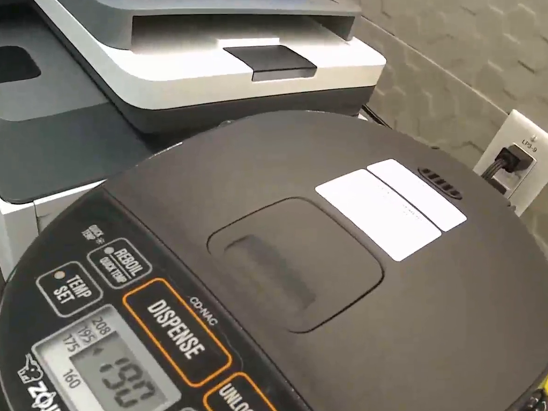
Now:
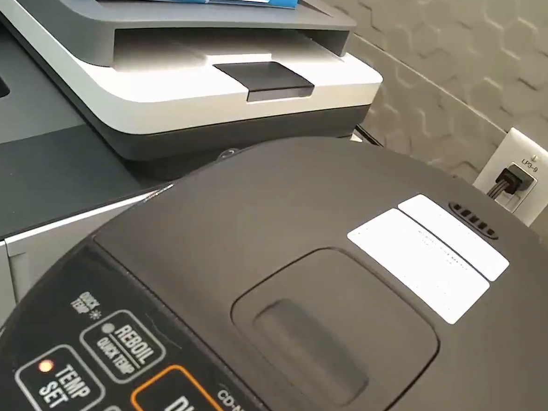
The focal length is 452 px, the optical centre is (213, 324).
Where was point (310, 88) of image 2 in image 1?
[313, 69]
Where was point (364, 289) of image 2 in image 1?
[323, 230]
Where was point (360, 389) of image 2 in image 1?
[308, 303]
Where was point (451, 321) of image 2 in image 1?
[398, 259]
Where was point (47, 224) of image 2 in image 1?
[73, 188]
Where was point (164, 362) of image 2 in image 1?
[150, 276]
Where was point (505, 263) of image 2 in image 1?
[463, 218]
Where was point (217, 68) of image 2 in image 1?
[227, 50]
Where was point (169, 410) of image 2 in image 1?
[151, 308]
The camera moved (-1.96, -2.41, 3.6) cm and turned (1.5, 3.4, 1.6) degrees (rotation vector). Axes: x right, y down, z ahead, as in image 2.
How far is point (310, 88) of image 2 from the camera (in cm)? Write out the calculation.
Same point in image 1: (313, 69)
Lens distortion: too large to triangulate
Depth by eye ≈ 35.0 cm
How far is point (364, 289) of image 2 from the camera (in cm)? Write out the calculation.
Same point in image 1: (323, 230)
Lens distortion: small
With the camera's turn undone = (323, 230) rotated by (-1.5, -3.4, -1.6) degrees = (292, 241)
Disparity in x = 292 − 364 = -72 px
Pixels from centre = 292 − 213 = 79 px
Depth = (focal length × move right − pixels from centre × move ahead) / disparity = (452 × (-1.96) − 79 × 3.6) / (-72) = (-885.92 − 284.4) / (-72) = -1170.32 / (-72) = 16.3 cm
